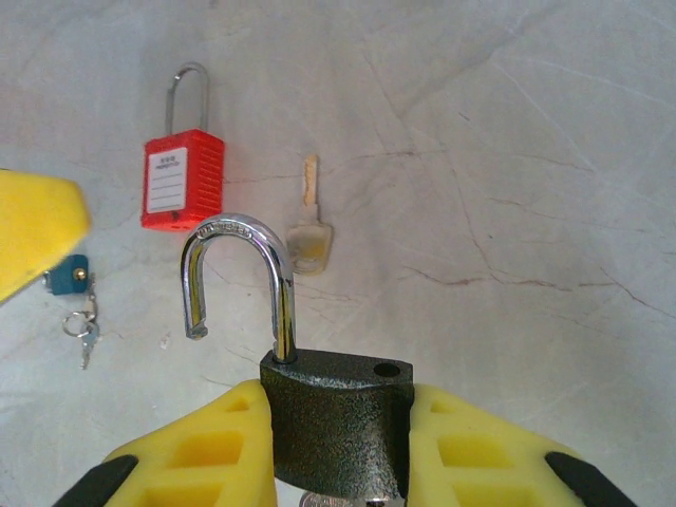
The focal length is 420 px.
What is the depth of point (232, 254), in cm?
20.4
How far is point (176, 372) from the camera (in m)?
0.22
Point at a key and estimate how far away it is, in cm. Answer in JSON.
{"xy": [90, 338], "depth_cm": 25.7}
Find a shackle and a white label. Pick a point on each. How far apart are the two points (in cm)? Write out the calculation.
Shackle: pixel (245, 227), depth ≈ 8.3 cm
White label: pixel (167, 166), depth ≈ 20.3 cm
Offset in the image plane ≈ 7.4 cm
Depth offset = 20.3 − 8.3 = 12.0 cm
Distance = √(offset in the image plane² + depth offset²) = √(7.4² + 12.0²) = 14.1 cm
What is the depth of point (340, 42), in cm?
18.3
